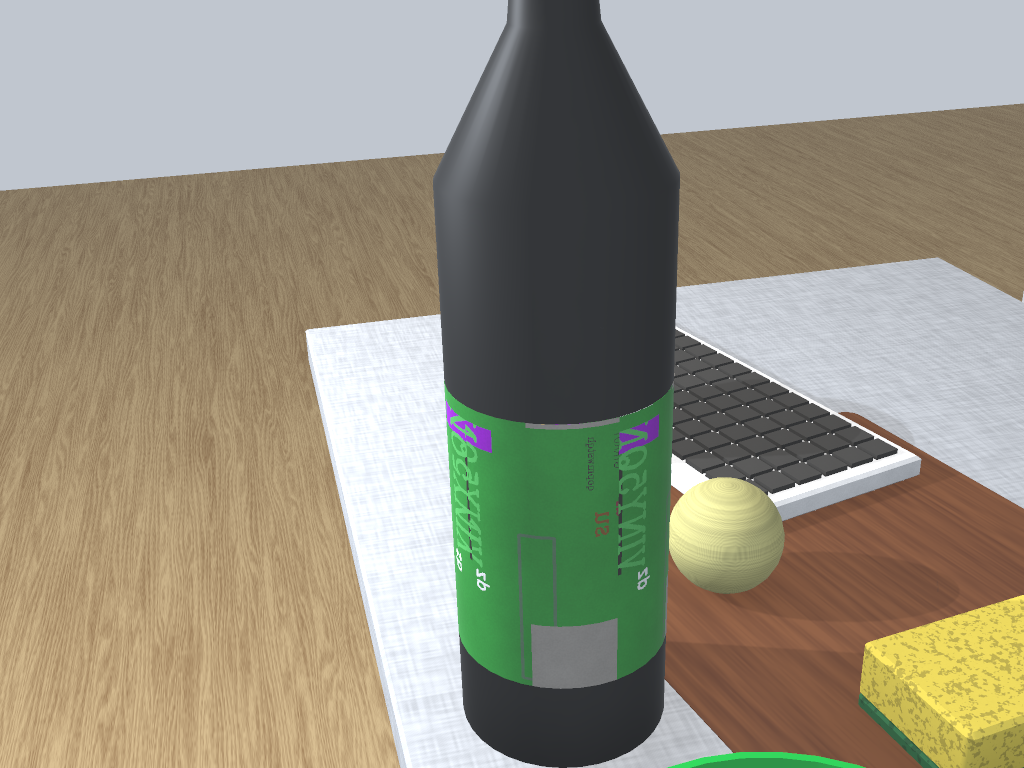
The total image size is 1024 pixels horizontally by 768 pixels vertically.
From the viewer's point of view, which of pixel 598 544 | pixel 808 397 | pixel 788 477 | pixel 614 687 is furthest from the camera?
pixel 808 397

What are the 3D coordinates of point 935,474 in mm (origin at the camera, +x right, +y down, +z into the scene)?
(247, 53, 682)

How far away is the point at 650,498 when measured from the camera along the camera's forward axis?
438 millimetres

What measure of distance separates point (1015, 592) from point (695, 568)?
161mm

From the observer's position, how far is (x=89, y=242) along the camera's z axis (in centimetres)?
391.4

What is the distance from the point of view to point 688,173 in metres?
4.515

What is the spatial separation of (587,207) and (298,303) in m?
3.010

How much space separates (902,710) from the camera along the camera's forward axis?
1.544 ft

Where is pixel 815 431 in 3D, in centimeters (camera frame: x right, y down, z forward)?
(18.2, 2.8, 69.9)

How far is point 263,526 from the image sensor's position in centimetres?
220.8

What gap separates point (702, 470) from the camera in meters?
0.661

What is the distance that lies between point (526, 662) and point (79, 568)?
1830mm

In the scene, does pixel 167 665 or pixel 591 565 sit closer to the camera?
pixel 591 565

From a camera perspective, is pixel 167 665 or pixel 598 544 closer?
pixel 598 544

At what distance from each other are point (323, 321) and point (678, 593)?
2681mm

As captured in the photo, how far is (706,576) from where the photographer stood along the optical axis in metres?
0.556

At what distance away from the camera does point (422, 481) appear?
0.693 metres
